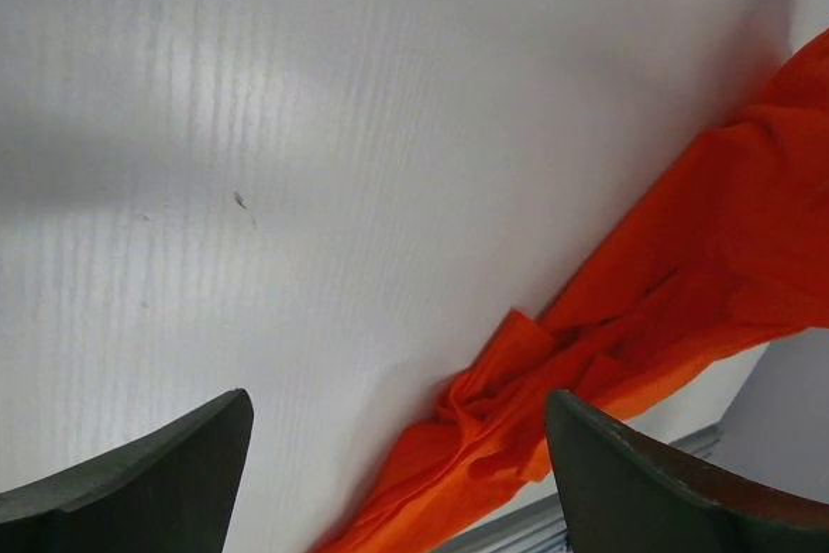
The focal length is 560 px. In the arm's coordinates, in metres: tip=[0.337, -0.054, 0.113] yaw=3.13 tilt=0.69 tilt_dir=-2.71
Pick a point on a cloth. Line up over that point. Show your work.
Cloth: at (728, 261)
Where the gripper would land: (245, 264)
Gap right in the picture ≈ 0.304 m
Gap up in the picture ≈ -0.067 m
Picture right, in the arm's axes = (cos(yaw), sin(yaw)) = (cos(3.13), sin(3.13)) = (-1.000, 0.012)
Picture up, in the arm's axes = (-sin(yaw), cos(yaw)) = (-0.012, -1.000)
Move = gap right × picture right + gap up × picture up = 0.304 × (-1.000, 0.012) + (-0.067) × (-0.012, -1.000) = (-0.303, 0.071) m
Goal = tip + move = (0.337, -0.054) + (-0.303, 0.071) = (0.034, 0.017) m
Length of the move = √((-0.303)² + 0.071²) = 0.311 m
Already lined up (within 0.02 m)? 0.311 ≥ 0.02, so no
